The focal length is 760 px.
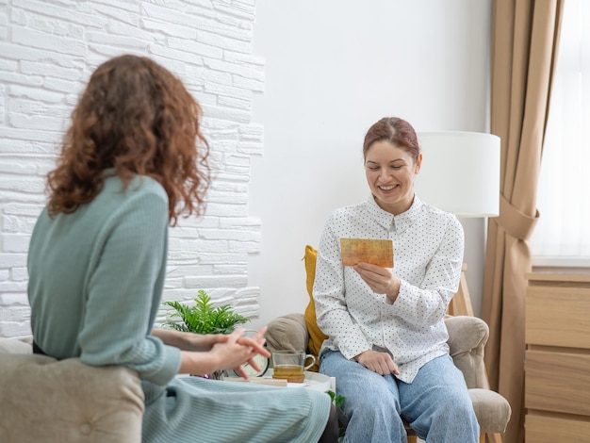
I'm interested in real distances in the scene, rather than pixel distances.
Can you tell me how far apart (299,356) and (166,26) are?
118cm

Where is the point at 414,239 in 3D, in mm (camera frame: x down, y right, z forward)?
(61, 398, 2553)

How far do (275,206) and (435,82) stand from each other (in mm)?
1352

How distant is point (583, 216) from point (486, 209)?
85 cm

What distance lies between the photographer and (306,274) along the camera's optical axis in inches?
113

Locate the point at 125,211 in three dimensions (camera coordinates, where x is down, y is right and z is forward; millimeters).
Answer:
(-16, -277, 1250)

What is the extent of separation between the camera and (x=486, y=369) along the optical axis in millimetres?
3832

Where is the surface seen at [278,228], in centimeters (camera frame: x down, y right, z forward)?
(3, -6, 301)

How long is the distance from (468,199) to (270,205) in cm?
84

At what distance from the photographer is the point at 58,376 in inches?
49.4

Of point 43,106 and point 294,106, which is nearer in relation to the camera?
point 43,106

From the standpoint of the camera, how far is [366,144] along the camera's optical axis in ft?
8.39

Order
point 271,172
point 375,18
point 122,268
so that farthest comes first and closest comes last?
point 375,18 → point 271,172 → point 122,268

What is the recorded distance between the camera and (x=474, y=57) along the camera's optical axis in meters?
4.07

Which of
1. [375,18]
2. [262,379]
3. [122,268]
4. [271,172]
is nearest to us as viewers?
[122,268]

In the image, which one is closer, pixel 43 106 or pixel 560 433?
pixel 43 106

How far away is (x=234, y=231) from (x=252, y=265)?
17 centimetres

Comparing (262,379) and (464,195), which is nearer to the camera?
(262,379)

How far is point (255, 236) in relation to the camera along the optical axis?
9.48 feet

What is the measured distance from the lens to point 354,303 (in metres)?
2.50

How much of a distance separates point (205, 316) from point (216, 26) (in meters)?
1.05

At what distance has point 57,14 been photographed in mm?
2248

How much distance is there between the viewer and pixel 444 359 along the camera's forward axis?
2439mm
